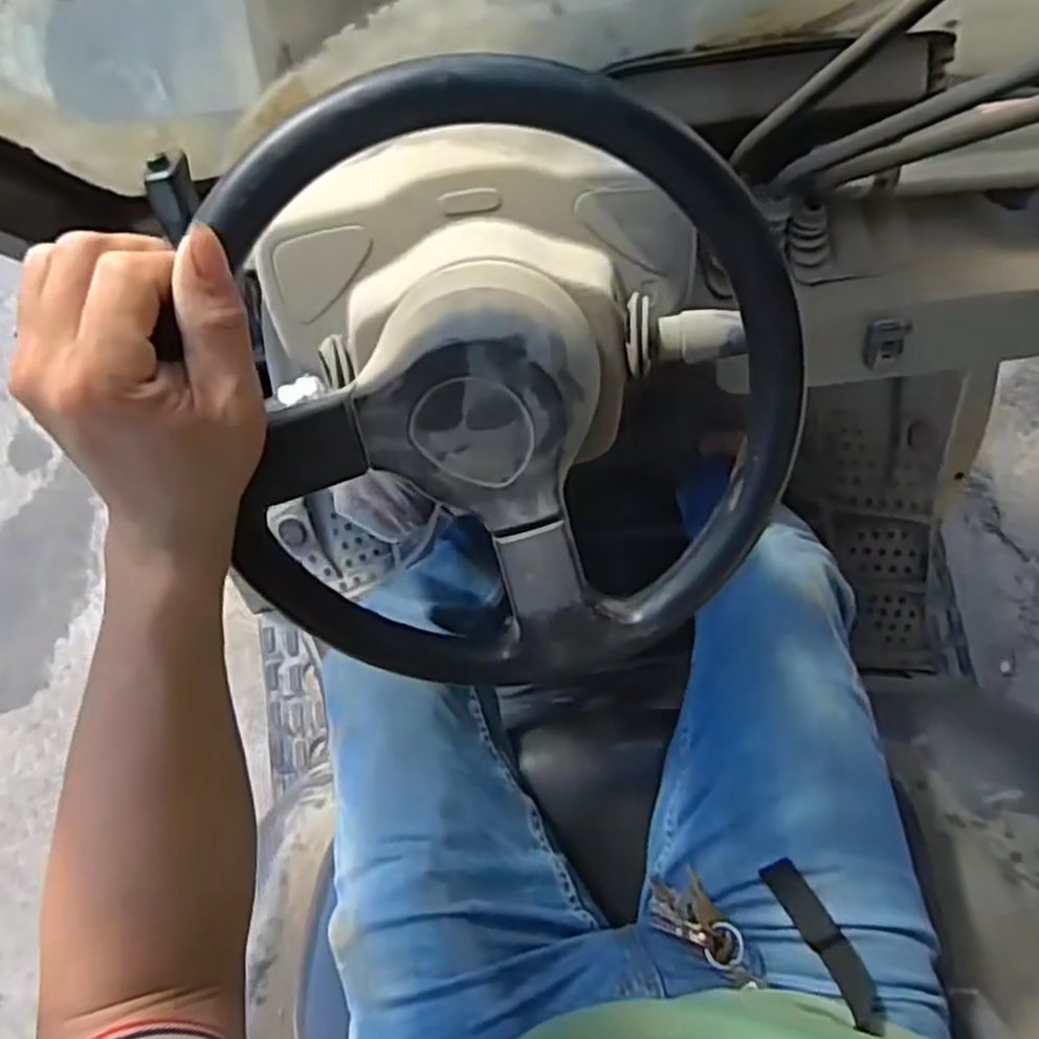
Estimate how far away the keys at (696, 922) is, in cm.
56.0
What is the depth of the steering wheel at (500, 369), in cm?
37.6
